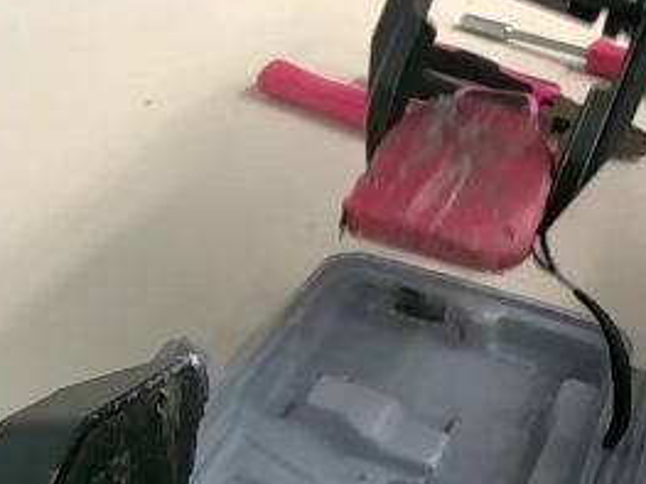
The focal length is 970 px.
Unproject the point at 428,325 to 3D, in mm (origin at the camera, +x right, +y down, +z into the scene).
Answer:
(37, 29, 331)

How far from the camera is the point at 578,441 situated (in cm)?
28.1

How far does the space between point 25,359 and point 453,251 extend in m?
0.145

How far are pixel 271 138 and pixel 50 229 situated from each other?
0.364 feet

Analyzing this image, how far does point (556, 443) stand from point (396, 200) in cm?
8.7

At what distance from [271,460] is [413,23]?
139 mm

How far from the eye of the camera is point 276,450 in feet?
0.913

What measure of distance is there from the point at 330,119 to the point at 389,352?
0.588ft

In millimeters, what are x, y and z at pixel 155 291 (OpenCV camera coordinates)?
(-58, 18, 357)

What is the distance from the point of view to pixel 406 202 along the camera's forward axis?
0.949 feet

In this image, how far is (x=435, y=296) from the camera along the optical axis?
33.8 cm

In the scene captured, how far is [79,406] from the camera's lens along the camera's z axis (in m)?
0.079

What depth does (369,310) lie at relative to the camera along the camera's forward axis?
33.8cm

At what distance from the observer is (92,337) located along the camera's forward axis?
0.336m

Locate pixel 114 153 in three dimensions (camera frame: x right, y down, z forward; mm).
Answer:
(-89, -38, 440)

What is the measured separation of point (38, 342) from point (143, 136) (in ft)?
0.476

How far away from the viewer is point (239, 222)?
0.394 m

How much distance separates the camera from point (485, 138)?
12.02 inches

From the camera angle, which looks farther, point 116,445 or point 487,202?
point 487,202
